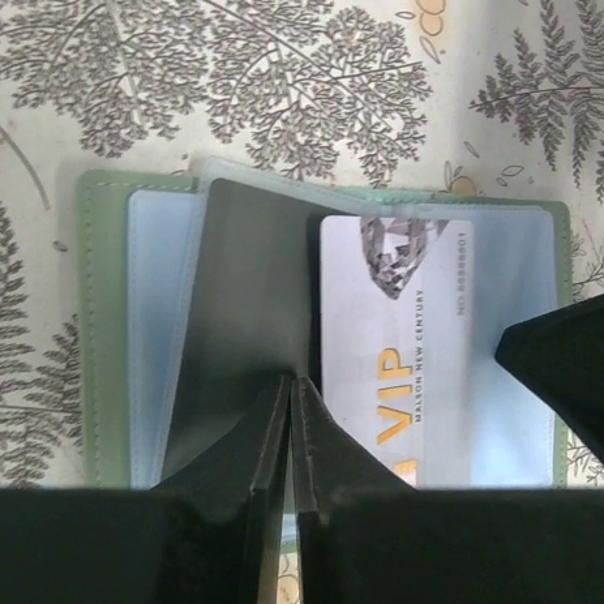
Which side of the thin dark grey card @ (245, 300) is the silver VIP card @ (395, 326) on in the image, left or right? Right
Quick check: is the hand left or right of the sage-green card holder @ (93, 326) in the frame? Right
